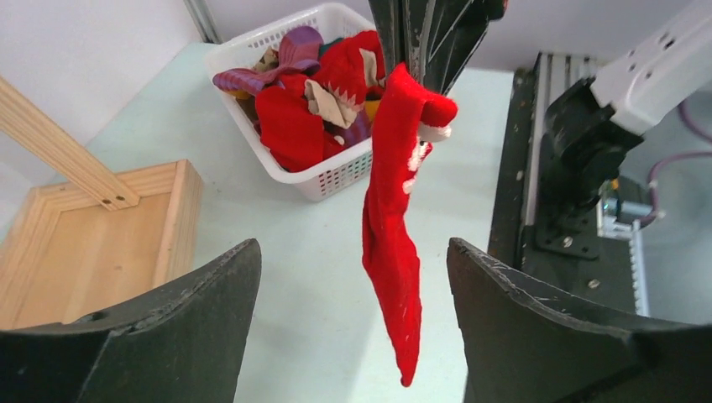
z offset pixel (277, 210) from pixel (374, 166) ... 13.9 inches
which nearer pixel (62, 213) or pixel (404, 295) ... Pixel (404, 295)
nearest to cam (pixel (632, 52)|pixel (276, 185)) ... Pixel (632, 52)
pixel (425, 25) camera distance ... 6.3 inches
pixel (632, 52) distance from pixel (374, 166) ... 13.7 inches
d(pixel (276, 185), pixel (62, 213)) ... 13.1 inches
